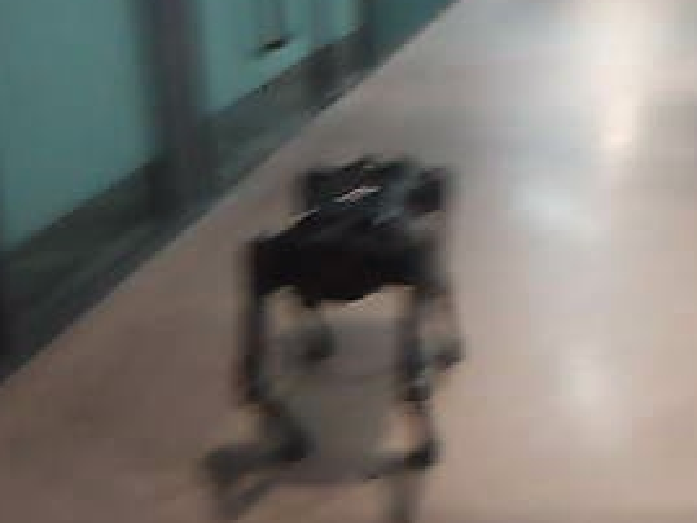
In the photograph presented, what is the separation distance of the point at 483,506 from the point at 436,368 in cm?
60.2

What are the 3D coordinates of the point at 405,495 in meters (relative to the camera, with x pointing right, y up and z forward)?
(0.102, -0.424, 2.121)

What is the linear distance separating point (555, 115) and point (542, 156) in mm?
730

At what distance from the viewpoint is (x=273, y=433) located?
2.369m

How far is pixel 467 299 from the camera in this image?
3.044 metres

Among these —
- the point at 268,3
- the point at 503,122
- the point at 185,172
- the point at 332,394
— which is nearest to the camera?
the point at 332,394

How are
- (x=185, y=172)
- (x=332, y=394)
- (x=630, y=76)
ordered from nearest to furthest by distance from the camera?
(x=332, y=394)
(x=185, y=172)
(x=630, y=76)

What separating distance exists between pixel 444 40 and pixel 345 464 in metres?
4.566

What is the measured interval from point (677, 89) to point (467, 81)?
100.0 centimetres

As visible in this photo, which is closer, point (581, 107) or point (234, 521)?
point (234, 521)

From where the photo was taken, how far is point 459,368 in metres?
2.644

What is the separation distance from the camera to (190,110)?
12.151ft

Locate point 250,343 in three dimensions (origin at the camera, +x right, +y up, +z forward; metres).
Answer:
(-0.174, -0.146, 2.144)

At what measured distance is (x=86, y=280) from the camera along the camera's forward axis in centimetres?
306.8

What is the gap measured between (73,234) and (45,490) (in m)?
0.953

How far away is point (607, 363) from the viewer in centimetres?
263.1

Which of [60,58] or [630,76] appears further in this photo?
[630,76]

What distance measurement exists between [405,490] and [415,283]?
1.255 feet

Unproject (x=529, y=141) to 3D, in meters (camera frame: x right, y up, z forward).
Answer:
(0.709, 0.475, 4.585)

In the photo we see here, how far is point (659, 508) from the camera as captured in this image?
6.692 ft

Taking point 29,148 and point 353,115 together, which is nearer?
point 29,148

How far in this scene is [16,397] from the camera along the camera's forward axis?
2577mm

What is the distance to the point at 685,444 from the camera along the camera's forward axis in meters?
2.267
